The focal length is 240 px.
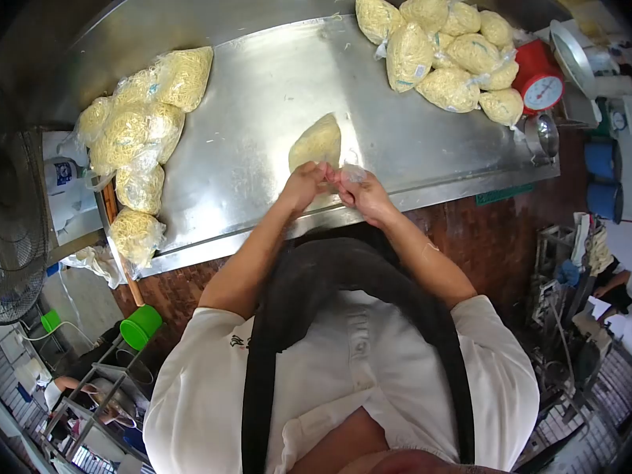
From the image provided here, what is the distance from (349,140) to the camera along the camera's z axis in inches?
23.07

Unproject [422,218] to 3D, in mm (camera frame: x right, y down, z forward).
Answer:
(700, -125, 1501)

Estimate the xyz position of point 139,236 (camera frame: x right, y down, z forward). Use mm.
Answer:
(-488, -3, 546)

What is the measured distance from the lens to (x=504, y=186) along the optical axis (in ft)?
1.967

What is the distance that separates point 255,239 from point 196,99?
0.453 m

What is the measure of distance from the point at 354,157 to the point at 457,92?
0.351m

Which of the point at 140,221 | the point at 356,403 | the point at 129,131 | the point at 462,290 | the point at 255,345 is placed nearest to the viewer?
the point at 356,403

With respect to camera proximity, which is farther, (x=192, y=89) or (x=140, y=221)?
(x=140, y=221)

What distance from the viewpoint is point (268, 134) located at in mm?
582

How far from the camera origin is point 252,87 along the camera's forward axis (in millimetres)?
544

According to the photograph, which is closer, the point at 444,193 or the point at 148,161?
the point at 148,161

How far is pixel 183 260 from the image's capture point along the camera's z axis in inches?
25.04

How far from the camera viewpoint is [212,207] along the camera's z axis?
2.095 feet

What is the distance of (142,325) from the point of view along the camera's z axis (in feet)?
4.312

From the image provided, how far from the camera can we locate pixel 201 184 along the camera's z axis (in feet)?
2.054

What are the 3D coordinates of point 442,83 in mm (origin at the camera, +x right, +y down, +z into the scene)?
(338, -410, 488)

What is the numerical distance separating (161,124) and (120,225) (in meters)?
0.314

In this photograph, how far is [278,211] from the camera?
1.356ft

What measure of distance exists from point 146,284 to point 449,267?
1.806 m

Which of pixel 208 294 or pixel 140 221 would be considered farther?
pixel 140 221

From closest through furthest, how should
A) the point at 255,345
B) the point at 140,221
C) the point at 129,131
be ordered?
the point at 255,345 < the point at 129,131 < the point at 140,221

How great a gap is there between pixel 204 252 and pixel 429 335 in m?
0.618

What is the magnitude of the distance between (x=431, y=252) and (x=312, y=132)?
34.7 centimetres
